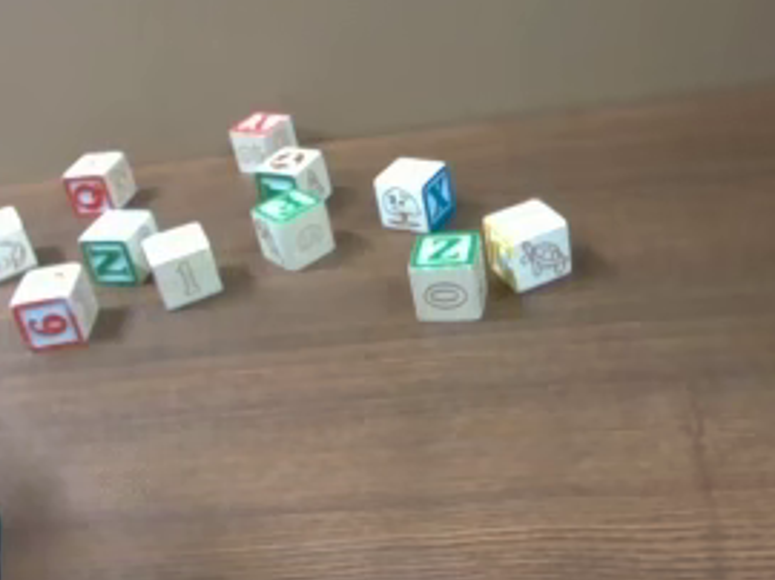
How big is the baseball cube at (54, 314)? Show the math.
Real span ≈ 3.8 cm
Edge pixels: (49, 269), (58, 346)
Span in pixels = √((58 − 49)² + (346 − 269)²) = 78 px
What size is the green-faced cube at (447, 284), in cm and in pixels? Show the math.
Real span ≈ 4.0 cm
Edge pixels: (447, 234), (447, 320)
Span in pixels = 320 − 234 = 86 px
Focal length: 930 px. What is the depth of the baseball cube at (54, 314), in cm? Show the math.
Distance = focal length × real span ÷ span in pixels = 930 × 3.8 ÷ 78 = 45.3 cm
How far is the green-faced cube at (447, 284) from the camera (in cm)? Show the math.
Distance = focal length × real span ÷ span in pixels = 930 × 4.0 ÷ 86 = 43.3 cm
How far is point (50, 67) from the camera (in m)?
0.62
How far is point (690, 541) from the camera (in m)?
0.31
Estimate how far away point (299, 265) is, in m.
0.50
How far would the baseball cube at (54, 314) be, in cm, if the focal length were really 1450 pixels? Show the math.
Distance = focal length × real span ÷ span in pixels = 1450 × 3.8 ÷ 78 = 70.6 cm
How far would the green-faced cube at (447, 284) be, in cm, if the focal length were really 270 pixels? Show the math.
Distance = focal length × real span ÷ span in pixels = 270 × 4.0 ÷ 86 = 12.6 cm
